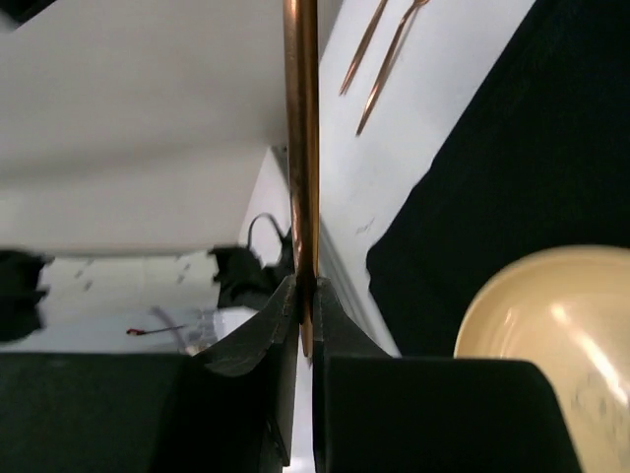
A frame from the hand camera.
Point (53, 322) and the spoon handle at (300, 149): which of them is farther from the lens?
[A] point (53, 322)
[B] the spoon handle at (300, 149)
A

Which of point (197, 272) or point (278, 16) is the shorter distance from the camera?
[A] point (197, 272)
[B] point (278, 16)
A

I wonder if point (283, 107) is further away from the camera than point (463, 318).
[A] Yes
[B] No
A

